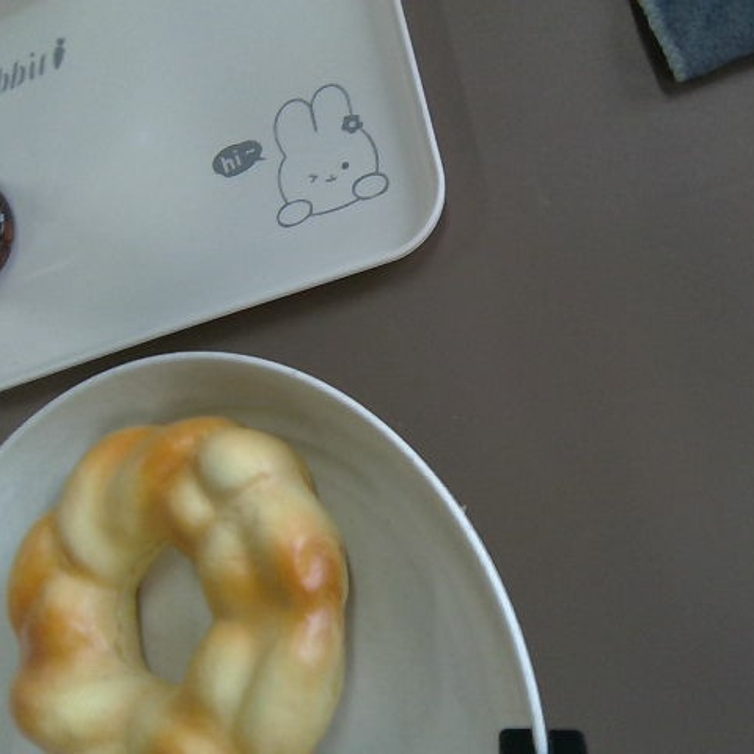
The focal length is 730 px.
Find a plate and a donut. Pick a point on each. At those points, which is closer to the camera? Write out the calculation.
Plate: pixel (201, 161), depth ≈ 37.4 cm
Donut: pixel (209, 487), depth ≈ 18.6 cm
Comparison: 18.6 < 37.4
Answer: donut
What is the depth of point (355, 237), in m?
0.35
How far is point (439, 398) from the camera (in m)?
0.34
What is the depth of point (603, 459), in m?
0.32
